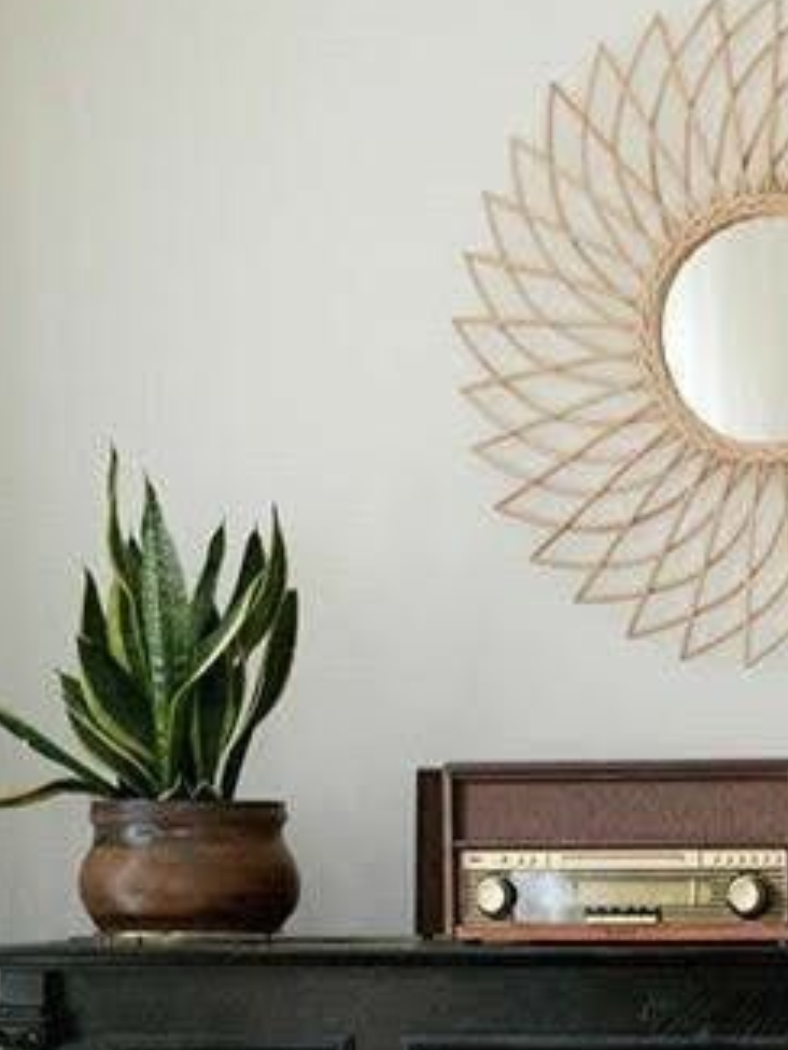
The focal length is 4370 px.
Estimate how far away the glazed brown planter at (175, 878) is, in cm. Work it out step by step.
Edge pixels: (78, 871), (299, 872)
Real size ≈ 24.9 cm
Size in pixels = sqrt((299 - 78)^2 + (872 - 871)^2) = 221 px
Depth = focal length * real size / size in pixels = 4370 * 24.9 / 221 = 492.4 cm
